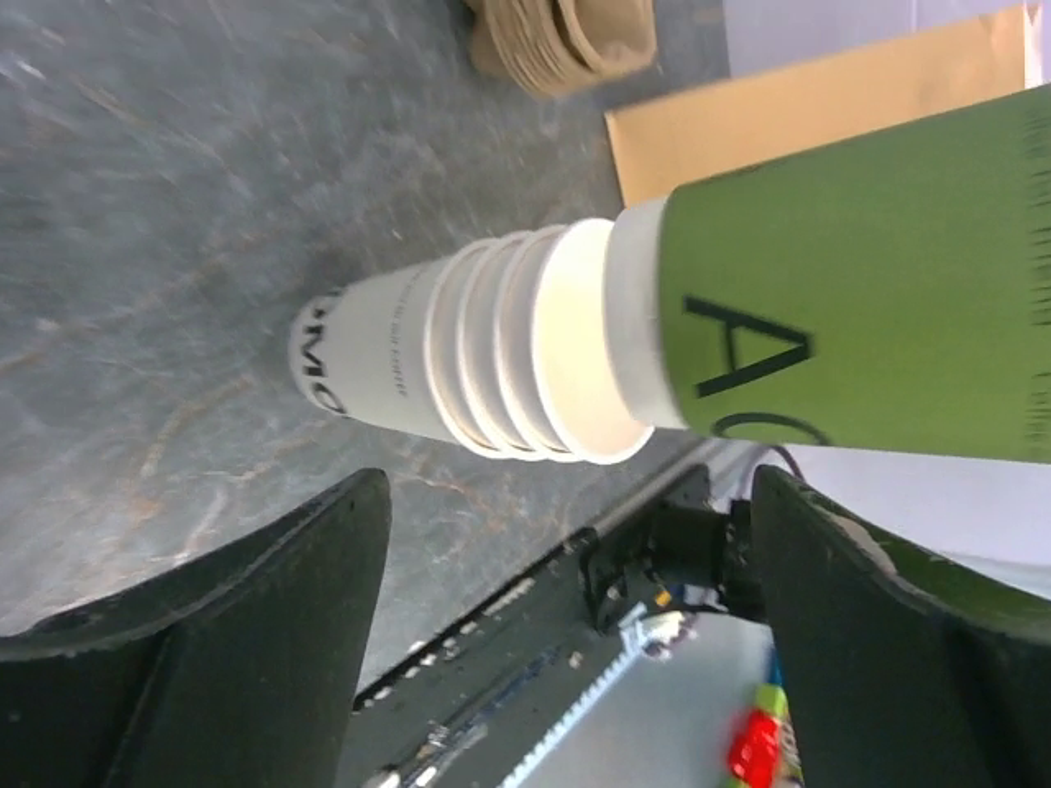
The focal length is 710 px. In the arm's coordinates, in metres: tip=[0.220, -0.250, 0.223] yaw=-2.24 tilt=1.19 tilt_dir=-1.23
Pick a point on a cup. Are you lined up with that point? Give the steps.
Cup: pixel (940, 288)
Going straight down, the gripper lands at: (137, 452)
Offset right in the image: about 0.031 m
Offset up in the image: about 0.038 m
Image right, in the arm's axes = (cos(yaw), sin(yaw)) = (cos(-2.24), sin(-2.24)) = (-0.620, -0.784)
Image up, in the arm's axes = (-sin(yaw), cos(yaw)) = (0.784, -0.620)
Move = offset right * image right + offset up * image up = 0.031 * (-0.620, -0.784) + 0.038 * (0.784, -0.620) = (0.011, -0.048) m
Goal = tip + move = (0.220, -0.250) + (0.011, -0.048) = (0.231, -0.298) m
Length of the move = sqrt(0.011^2 + (-0.048)^2) = 0.049 m
Lined up (within 0.02 m)? 0.049 >= 0.02, so no
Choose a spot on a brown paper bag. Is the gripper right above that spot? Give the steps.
Brown paper bag: pixel (741, 122)
Going straight down, the gripper lands at: (137, 452)
Offset right in the image: about 0.329 m
Offset up in the image: about 0.211 m
Image right, in the arm's axes = (cos(yaw), sin(yaw)) = (cos(-2.24), sin(-2.24)) = (-0.620, -0.784)
Image up, in the arm's axes = (-sin(yaw), cos(yaw)) = (0.784, -0.620)
Move = offset right * image right + offset up * image up = 0.329 * (-0.620, -0.784) + 0.211 * (0.784, -0.620) = (-0.039, -0.389) m
Goal = tip + move = (0.220, -0.250) + (-0.039, -0.389) = (0.181, -0.639) m
Length of the move = sqrt((-0.039)^2 + (-0.389)^2) = 0.391 m
Lined up (within 0.02 m)? 0.391 >= 0.02, so no
